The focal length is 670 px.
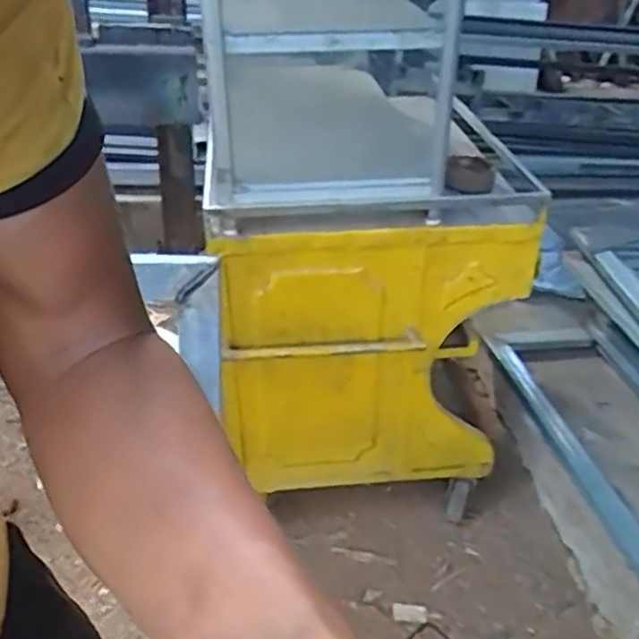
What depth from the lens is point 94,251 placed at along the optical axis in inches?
12.05

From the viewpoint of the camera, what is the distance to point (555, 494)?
1.58 meters

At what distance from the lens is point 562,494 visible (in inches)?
61.36

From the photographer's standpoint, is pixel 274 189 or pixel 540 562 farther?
pixel 540 562

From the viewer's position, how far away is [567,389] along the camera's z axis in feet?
5.92

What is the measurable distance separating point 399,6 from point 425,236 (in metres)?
0.41

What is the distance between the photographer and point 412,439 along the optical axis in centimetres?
149.1

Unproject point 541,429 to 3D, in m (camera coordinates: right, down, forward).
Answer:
(0.560, 0.276, 1.677)

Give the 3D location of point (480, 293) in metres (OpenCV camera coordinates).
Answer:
(0.310, -0.051, 1.286)

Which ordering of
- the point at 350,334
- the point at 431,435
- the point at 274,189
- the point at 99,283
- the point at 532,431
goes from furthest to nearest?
the point at 532,431
the point at 431,435
the point at 350,334
the point at 274,189
the point at 99,283

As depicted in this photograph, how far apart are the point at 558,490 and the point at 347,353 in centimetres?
67.4

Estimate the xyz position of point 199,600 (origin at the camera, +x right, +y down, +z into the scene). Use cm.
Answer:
(-4.1, 9.6, 22.8)

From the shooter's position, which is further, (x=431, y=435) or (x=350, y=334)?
(x=431, y=435)

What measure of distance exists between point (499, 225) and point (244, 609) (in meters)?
1.10

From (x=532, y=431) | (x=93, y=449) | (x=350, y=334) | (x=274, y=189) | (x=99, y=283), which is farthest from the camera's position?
(x=532, y=431)

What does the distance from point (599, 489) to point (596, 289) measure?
618 millimetres

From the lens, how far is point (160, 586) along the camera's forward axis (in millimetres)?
245

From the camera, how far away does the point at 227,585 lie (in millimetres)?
227

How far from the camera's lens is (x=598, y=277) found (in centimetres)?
184.3

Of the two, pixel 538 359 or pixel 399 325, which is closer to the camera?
pixel 399 325

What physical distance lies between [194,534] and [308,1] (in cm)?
132.6

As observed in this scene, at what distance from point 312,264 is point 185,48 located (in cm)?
65.2

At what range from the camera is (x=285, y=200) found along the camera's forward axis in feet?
3.75
